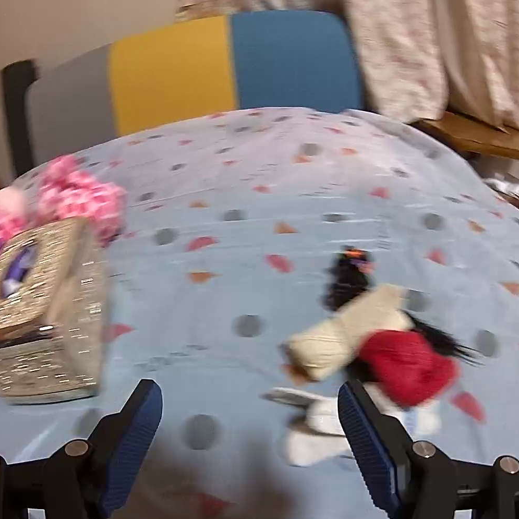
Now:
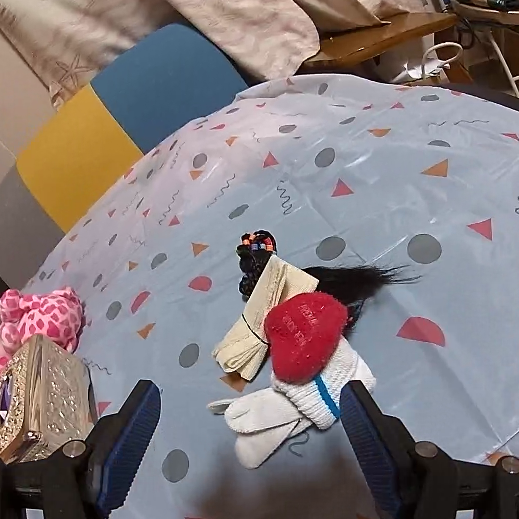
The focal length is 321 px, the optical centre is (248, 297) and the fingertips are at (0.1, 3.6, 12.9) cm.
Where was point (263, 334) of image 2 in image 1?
[359, 348]
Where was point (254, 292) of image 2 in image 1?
[356, 304]
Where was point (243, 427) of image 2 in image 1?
[320, 426]
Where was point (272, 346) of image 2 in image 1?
[377, 363]
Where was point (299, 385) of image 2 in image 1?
[401, 410]
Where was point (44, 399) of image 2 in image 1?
[70, 296]
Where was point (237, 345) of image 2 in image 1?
[325, 344]
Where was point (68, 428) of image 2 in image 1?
[83, 340]
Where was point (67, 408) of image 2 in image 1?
[86, 316]
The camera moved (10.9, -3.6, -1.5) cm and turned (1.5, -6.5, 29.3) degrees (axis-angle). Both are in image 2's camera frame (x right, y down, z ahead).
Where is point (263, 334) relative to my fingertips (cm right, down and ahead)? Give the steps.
Same point in image 1: (359, 348)
Lens distortion: small
With the camera's turn undone = (359, 348) rotated by (-1.5, 6.5, -29.3) degrees = (414, 285)
Parallax in x = 414 − 263 = 151 px
Pixels from centre = 414 − 248 = 166 px
Depth = (focal length × move right − pixels from centre × move ahead) ÷ parallax = (321 × 10.9 − 166 × (-1.5)) ÷ 151 = (3498.9 − (-249)) ÷ 151 = 3747.9 ÷ 151 = 24.8 cm
Right of the camera = (x − centre x) × depth ÷ focal length = (263 − 248) × 24.8 ÷ 321 = 1.2 cm
Down from the camera = (y − centre y) × depth ÷ focal length = (334 − 297) × 24.8 ÷ 321 = 2.9 cm
From the fingertips = (right, down, depth) − fingertips = (1.2, 2.9, 24.8) − (0.1, 3.6, 12.9) = (1.1, -0.7, 11.9) cm
Between the fingers? no
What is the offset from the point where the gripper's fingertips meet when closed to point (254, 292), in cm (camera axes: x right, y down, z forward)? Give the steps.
Same point in image 1: (356, 304)
Lens distortion: small
With the camera's turn undone = (356, 304) rotated by (-1.5, 6.5, -29.3) degrees = (388, 247)
Parallax in x = 388 − 254 = 134 px
Pixels from centre = 388 − 248 = 140 px
Depth = (focal length × move right − pixels from centre × move ahead) ÷ parallax = (321 × 10.9 − 140 × (-1.5)) ÷ 134 = (3498.9 − (-210)) ÷ 134 = 3708.9 ÷ 134 = 27.7 cm
Right of the camera = (x − centre x) × depth ÷ focal length = (254 − 248) × 27.7 ÷ 321 = 0.5 cm
Down from the camera = (y − centre y) × depth ÷ focal length = (292 − 297) × 27.7 ÷ 321 = -0.4 cm
From the fingertips = (right, down, depth) − fingertips = (0.5, -0.4, 27.7) − (0.1, 3.6, 12.9) = (0.4, -4.0, 14.8) cm
Between the fingers? no
